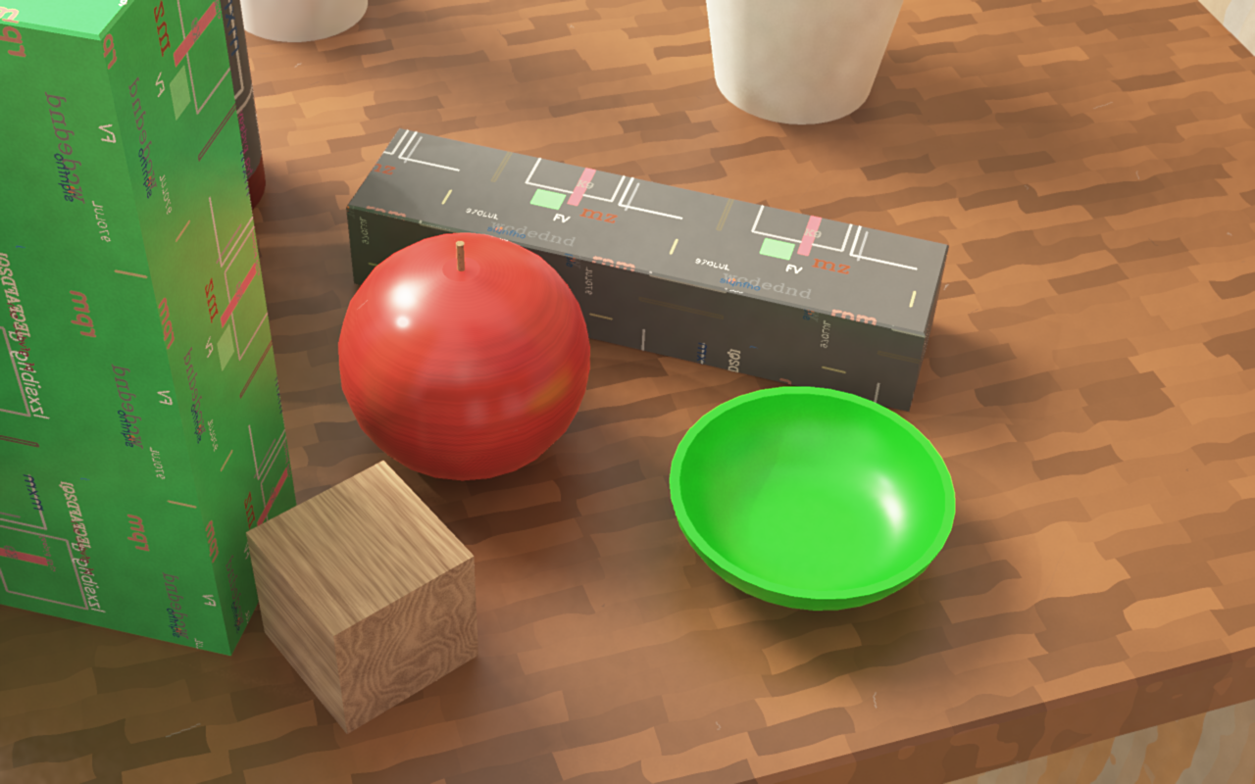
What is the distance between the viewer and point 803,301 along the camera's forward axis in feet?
1.91

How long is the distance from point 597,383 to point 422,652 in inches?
5.51

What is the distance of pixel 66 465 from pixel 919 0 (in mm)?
471

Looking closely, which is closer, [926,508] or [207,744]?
[207,744]

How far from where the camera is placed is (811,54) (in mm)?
685

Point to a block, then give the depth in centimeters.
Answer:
(365,594), 47.5 centimeters

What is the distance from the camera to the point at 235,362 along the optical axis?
47.3cm

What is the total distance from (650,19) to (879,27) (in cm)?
12.3

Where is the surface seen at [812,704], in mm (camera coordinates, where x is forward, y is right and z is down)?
(510, 55, 92)

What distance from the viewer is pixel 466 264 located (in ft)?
1.75

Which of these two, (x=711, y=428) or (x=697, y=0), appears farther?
(x=697, y=0)

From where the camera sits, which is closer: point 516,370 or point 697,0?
point 516,370

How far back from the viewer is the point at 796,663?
520 millimetres

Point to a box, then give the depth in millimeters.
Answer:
(675, 264), 592 millimeters

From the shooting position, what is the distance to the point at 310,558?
0.48 m

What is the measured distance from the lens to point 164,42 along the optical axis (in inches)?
15.47

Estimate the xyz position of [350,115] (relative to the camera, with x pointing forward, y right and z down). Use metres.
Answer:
(0.710, -0.114, -0.114)

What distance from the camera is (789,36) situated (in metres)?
0.68

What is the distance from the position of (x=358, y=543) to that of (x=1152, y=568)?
0.25 metres
